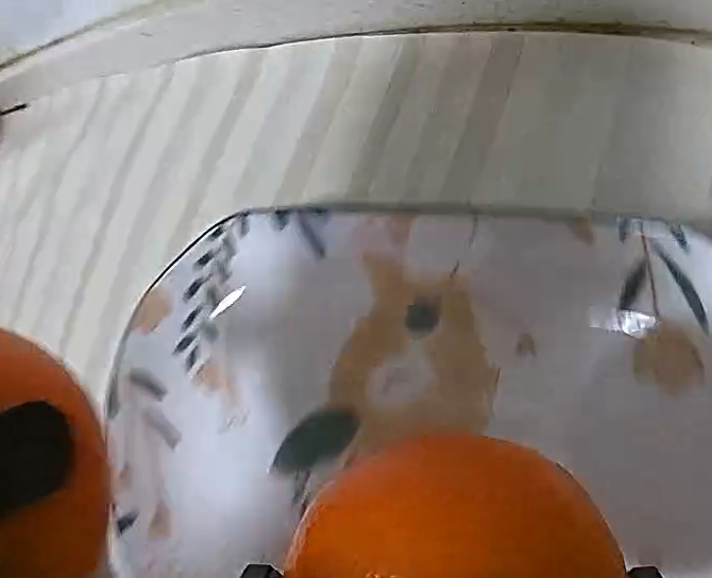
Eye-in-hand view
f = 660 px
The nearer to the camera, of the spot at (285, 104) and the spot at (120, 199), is the spot at (285, 104).
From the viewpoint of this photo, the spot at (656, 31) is 8.4 in away.
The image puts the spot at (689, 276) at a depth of 6.4 in.
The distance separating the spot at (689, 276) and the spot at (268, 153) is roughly 7.9 in.
